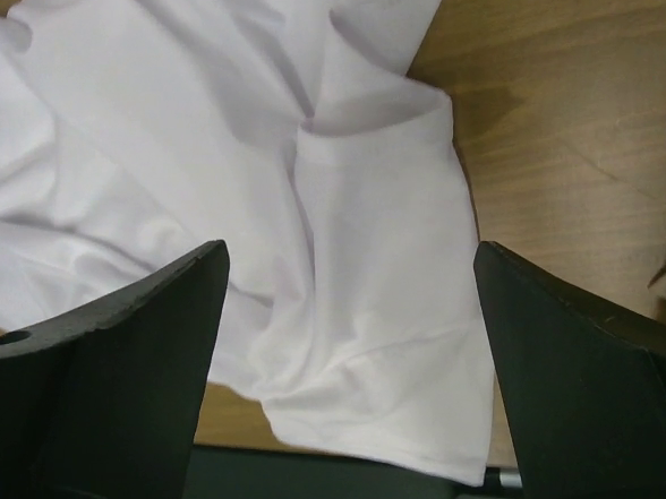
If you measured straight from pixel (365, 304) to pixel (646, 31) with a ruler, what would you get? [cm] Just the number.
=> 22.3
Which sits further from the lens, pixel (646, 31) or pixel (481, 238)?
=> pixel (481, 238)
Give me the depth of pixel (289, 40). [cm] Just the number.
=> 26.7
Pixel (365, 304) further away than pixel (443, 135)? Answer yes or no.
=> Yes
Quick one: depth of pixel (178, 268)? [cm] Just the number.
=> 8.5
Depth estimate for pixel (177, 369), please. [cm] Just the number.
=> 8.4
